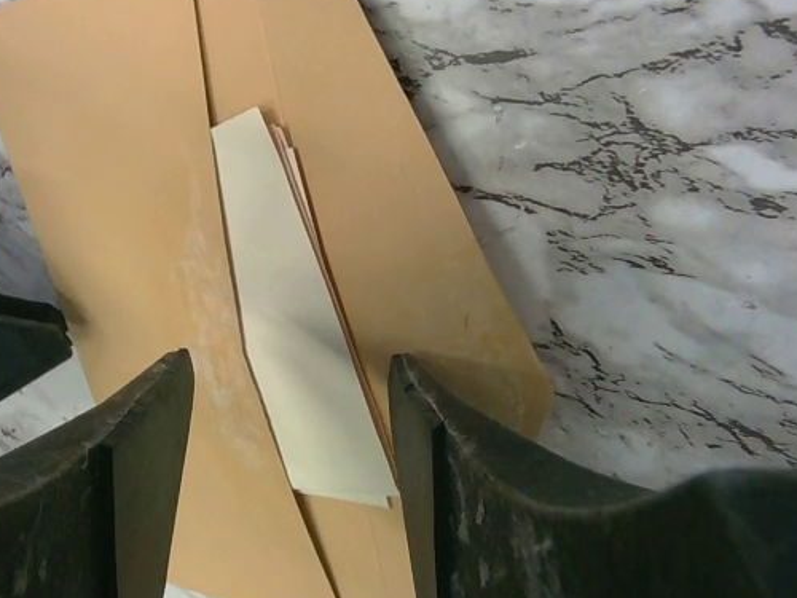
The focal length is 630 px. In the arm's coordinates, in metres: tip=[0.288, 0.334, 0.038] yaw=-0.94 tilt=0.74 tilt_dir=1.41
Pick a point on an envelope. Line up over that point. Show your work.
Envelope: pixel (110, 70)
Spot straight below the gripper: (328, 339)
Error right in the image ≈ -0.069 m
Error up in the image ≈ 0.067 m
Image right, in the arm's axes = (cos(yaw), sin(yaw)) = (cos(-0.94), sin(-0.94)) = (0.590, -0.808)
Image up, in the arm's axes = (-sin(yaw), cos(yaw)) = (0.808, 0.590)
Move = error right × image right + error up × image up = -0.069 × (0.590, -0.808) + 0.067 × (0.808, 0.590) = (0.013, 0.095) m
Goal = tip + move = (0.288, 0.334) + (0.013, 0.095) = (0.301, 0.429) m
Distance to move = √(0.013² + 0.095²) = 0.096 m
Already lined up (within 0.02 m)? 0.096 ≥ 0.02, so no
